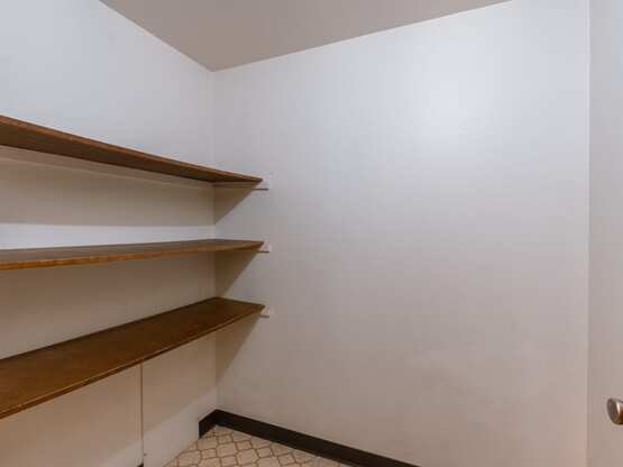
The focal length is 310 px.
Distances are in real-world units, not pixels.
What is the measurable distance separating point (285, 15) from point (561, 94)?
123 cm

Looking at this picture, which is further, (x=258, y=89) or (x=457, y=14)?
(x=258, y=89)

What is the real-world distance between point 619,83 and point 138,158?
1.70 m

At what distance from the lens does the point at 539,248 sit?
4.32 ft

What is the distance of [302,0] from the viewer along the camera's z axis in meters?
1.35

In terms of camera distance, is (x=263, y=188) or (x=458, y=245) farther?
(x=263, y=188)

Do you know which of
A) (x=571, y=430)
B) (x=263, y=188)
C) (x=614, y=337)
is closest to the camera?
(x=614, y=337)

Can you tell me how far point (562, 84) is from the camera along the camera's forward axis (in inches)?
49.9

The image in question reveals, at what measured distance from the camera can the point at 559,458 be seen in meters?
1.30

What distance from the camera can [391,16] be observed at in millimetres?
1450

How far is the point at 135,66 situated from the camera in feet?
4.97

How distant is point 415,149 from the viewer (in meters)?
1.50

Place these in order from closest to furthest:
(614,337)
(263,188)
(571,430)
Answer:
(614,337)
(571,430)
(263,188)

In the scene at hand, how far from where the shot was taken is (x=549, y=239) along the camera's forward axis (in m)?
1.30

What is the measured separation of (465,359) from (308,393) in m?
0.85

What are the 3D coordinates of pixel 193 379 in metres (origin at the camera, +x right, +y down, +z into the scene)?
(-0.69, 0.86, 1.84)

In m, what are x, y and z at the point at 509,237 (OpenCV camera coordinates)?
(0.85, 0.02, 1.36)

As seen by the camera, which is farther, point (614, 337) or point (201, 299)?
point (201, 299)

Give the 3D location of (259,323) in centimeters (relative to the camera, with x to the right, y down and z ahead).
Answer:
(-31, 54, 187)

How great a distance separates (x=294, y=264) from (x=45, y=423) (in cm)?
120

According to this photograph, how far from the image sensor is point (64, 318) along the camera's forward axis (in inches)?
48.4

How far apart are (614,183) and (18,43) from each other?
6.89 feet

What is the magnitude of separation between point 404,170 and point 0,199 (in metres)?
1.58
